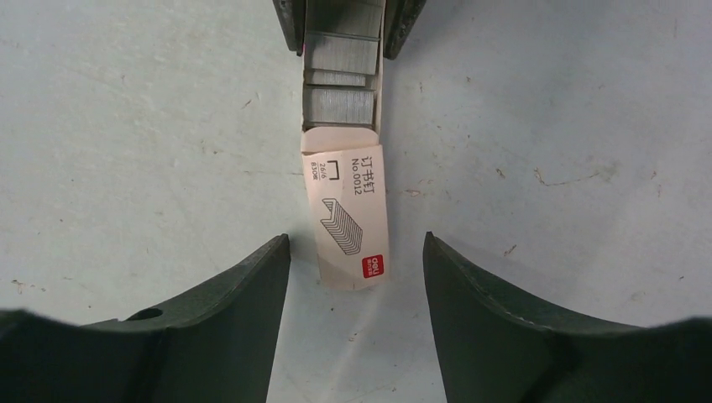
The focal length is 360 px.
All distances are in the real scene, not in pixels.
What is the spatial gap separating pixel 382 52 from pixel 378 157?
0.038 metres

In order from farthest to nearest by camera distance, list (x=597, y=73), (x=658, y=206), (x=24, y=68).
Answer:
1. (x=658, y=206)
2. (x=597, y=73)
3. (x=24, y=68)

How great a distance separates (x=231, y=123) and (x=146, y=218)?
5.2 cm

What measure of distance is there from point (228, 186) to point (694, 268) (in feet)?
0.756

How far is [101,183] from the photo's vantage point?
138 mm

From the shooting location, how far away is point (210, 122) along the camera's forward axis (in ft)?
0.452

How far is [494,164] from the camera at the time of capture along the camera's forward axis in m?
0.156

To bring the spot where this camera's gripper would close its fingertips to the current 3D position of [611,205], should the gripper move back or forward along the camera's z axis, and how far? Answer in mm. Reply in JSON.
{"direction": "forward", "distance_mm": 18}

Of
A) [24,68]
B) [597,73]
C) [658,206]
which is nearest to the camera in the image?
[24,68]

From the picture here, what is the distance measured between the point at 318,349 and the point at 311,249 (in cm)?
5.0

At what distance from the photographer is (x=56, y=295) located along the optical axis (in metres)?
0.147

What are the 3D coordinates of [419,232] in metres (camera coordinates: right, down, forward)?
(0.027, 0.013, 0.160)

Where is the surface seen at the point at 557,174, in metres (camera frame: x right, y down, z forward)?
(0.089, -0.012, 0.161)

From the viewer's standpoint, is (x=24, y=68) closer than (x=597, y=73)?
Yes

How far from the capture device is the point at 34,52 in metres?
0.125

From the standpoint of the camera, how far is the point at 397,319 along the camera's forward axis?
169 millimetres

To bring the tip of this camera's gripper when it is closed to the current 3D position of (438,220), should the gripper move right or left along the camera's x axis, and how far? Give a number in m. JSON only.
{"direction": "right", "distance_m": 0.037}

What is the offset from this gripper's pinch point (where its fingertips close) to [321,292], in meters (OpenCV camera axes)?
(-0.015, 0.024, 0.012)

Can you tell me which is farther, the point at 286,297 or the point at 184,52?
the point at 286,297

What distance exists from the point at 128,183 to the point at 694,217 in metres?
0.257

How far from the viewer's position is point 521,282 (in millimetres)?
173

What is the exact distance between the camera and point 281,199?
0.149 meters

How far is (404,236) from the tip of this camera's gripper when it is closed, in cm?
2.4

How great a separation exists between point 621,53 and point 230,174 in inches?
6.66

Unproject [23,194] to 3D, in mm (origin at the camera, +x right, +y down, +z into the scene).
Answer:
(-128, -3, 136)

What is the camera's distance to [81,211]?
0.140m
